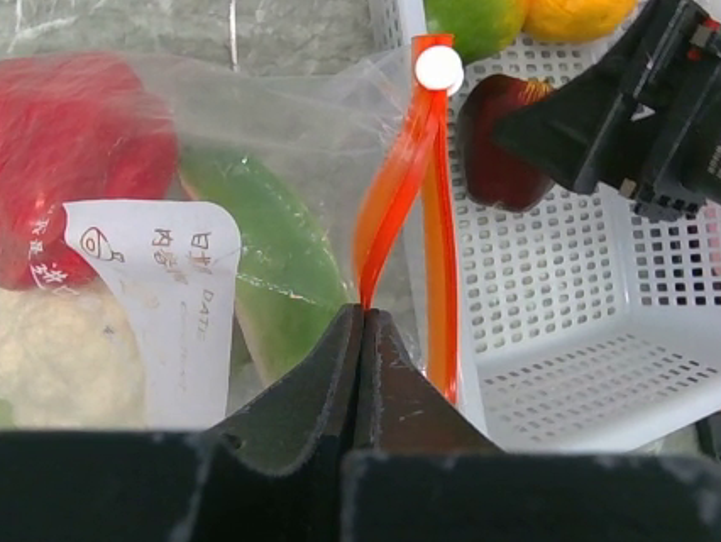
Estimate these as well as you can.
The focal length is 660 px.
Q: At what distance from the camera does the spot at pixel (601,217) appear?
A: The spot at pixel (601,217) sits about 19.8 in away.
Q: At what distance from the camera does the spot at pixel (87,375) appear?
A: The spot at pixel (87,375) sits about 11.2 in away.
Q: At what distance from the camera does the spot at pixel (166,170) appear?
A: The spot at pixel (166,170) sits about 11.2 in away.
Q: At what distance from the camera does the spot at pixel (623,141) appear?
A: The spot at pixel (623,141) sits about 12.8 in away.
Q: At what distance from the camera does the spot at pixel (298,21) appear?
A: The spot at pixel (298,21) sits about 15.8 in away.
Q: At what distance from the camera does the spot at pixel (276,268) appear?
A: The spot at pixel (276,268) sits about 10.6 in away.
